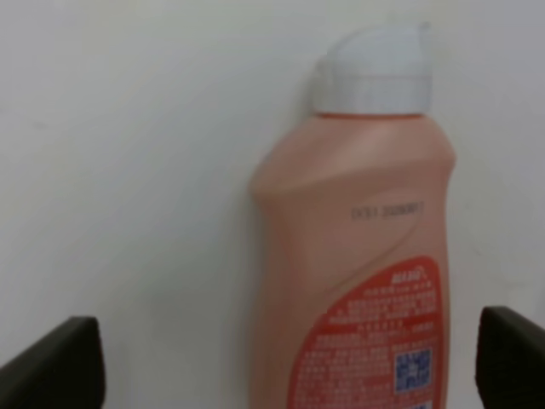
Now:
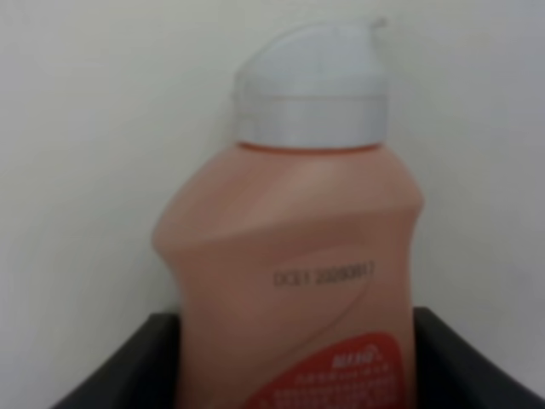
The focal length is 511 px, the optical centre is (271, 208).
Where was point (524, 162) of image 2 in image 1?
[483, 159]
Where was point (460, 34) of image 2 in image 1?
[430, 55]
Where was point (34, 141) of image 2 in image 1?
[84, 142]
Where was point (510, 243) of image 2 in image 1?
[473, 226]
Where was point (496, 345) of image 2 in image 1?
[464, 314]
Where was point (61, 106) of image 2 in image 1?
[108, 113]
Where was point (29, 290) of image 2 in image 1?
[73, 271]
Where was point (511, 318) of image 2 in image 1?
[476, 290]
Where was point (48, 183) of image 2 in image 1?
[94, 178]
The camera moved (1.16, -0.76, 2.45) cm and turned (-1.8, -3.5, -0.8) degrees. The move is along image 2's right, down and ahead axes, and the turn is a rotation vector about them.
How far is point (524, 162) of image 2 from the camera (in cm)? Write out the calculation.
Match in image 1: (483, 159)
Lens distortion: small
Without the rotation = (483, 159) rotated by (1.8, 3.5, 0.8) degrees = (522, 144)
Parallax in y = 144 − 162 = -18 px
Pixels from centre = 144 − 208 = -64 px
Depth = (focal length × move down − pixels from centre × move ahead) / parallax = (511 × (-0.76) − (-64) × 2.45) / (-18) = (-388.36 − (-156.8)) / (-18) = -231.56 / (-18) = 12.9 cm
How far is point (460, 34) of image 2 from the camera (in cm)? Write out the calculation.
Match in image 1: (430, 55)
Lens distortion: small
Without the rotation = (430, 55) rotated by (1.8, 3.5, 0.8) degrees = (469, 36)
Parallax in x = 469 − 460 = 9 px, too small to triangulate
Estimated depth ≈ 11.7 cm
